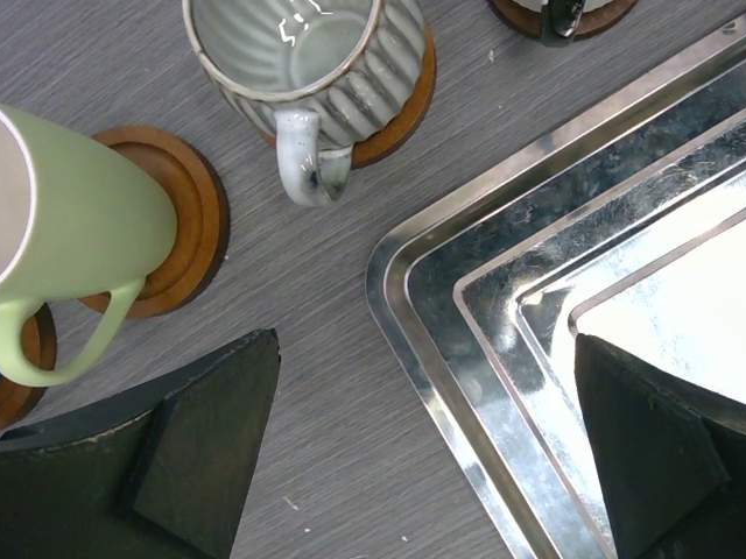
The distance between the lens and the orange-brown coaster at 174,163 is 28 centimetres.
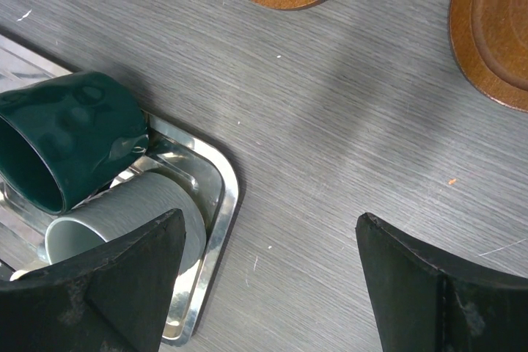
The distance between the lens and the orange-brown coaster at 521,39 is 16 centimetres.
